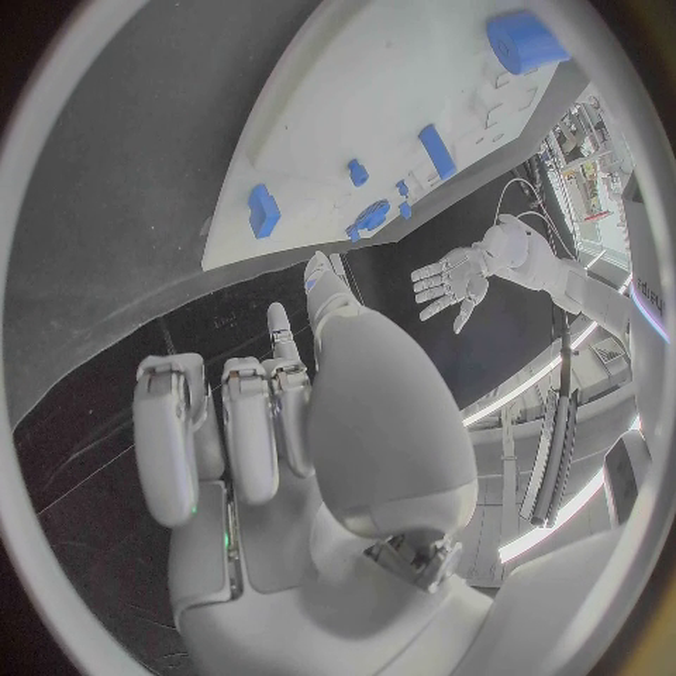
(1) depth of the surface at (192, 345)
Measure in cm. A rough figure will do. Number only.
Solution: 56
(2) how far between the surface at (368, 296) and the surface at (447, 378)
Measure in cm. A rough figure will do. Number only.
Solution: 67
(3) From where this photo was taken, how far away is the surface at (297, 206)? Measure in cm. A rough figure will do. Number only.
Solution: 17
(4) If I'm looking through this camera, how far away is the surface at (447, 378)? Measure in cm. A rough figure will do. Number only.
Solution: 109
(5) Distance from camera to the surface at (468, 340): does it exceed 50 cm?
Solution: Yep.
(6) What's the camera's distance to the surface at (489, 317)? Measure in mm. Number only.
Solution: 947
